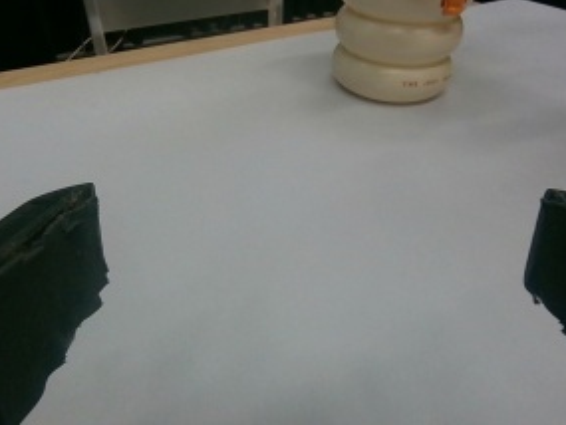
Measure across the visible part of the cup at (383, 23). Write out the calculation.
True size ≈ 9.5 cm
Edges: (338, 15), (459, 39)
Apparent size = √((459 − 338)² + (39 − 15)²) = 123 px
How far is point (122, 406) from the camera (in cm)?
16.1
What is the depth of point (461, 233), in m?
0.237
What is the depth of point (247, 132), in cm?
31.8
